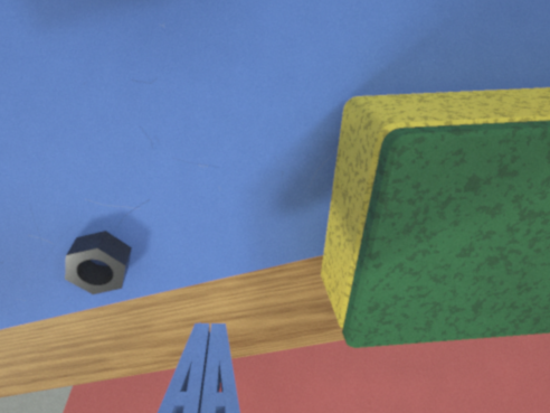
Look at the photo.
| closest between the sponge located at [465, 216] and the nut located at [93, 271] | The sponge |
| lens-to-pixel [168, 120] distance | 9.6 cm |
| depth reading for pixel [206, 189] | 11.0 cm |
